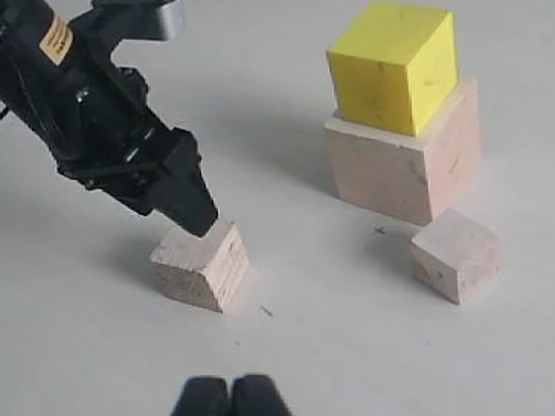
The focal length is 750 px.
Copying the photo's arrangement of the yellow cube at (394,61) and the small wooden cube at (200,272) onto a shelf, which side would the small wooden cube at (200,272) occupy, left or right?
left
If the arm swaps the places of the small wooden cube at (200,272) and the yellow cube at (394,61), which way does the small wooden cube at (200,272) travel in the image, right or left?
right
